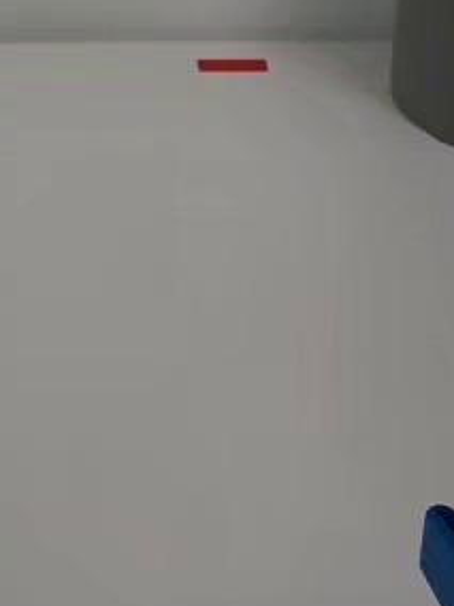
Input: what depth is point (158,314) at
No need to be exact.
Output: 14 in.
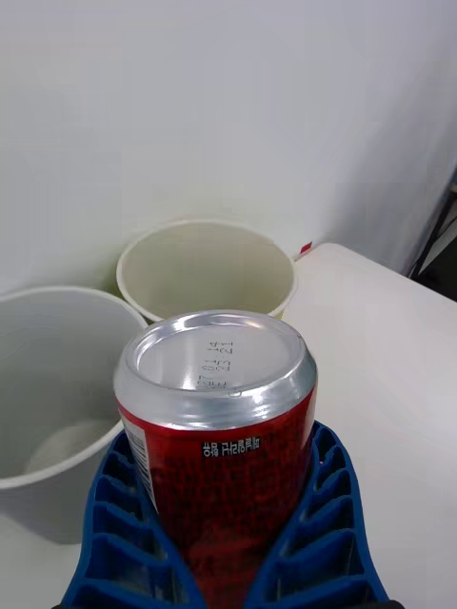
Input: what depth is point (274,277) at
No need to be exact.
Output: 18 in.
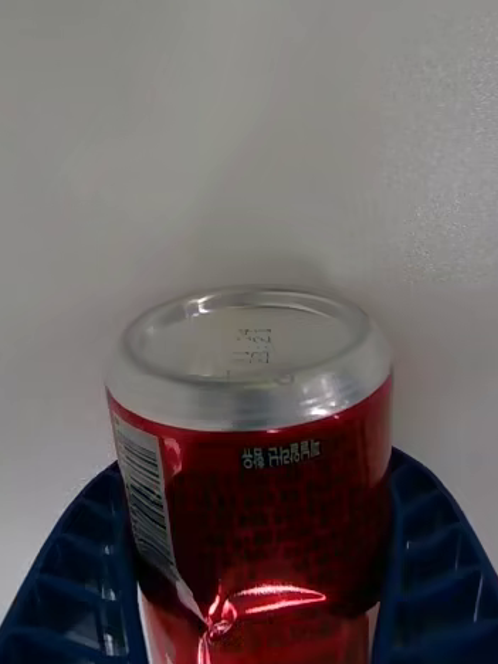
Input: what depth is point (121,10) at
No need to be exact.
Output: 4 in.
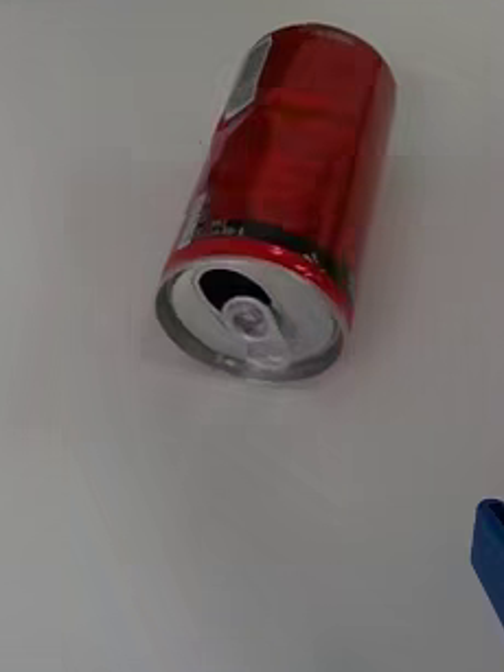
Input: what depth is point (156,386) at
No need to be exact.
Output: 10 in.
